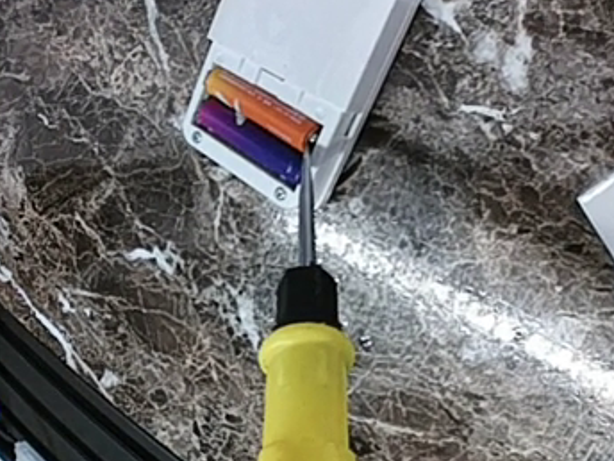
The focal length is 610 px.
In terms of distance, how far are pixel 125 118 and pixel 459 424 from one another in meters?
0.164

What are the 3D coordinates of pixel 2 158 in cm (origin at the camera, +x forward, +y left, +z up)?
(28.0, 15.3, 3.7)

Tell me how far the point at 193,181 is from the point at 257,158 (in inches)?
1.74

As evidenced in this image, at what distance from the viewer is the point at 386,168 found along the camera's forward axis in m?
0.176

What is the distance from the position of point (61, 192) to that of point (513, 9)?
201mm

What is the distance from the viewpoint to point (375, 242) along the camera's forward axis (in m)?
0.182

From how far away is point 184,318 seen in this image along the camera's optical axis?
0.757 feet

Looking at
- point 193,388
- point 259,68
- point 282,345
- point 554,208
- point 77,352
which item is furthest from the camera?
point 77,352

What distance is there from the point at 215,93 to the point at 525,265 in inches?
4.07

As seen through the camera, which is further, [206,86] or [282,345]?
[206,86]

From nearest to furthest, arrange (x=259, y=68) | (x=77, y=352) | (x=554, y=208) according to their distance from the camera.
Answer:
1. (x=554, y=208)
2. (x=259, y=68)
3. (x=77, y=352)

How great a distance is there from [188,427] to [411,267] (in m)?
0.125

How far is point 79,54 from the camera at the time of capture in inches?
9.30

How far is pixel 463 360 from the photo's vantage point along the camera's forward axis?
0.572ft

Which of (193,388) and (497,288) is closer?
(497,288)

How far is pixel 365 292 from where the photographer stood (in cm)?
18.8

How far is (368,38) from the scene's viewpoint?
15.4 centimetres

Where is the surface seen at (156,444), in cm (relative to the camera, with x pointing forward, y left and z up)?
(25.5, 6.7, -9.5)

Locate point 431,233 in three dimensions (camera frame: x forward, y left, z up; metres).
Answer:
(0.173, -0.035, -0.001)

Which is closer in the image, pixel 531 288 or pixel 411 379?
pixel 531 288

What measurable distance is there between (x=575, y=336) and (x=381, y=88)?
89mm

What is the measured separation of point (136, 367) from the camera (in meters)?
0.252

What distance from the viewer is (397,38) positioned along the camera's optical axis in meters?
0.160
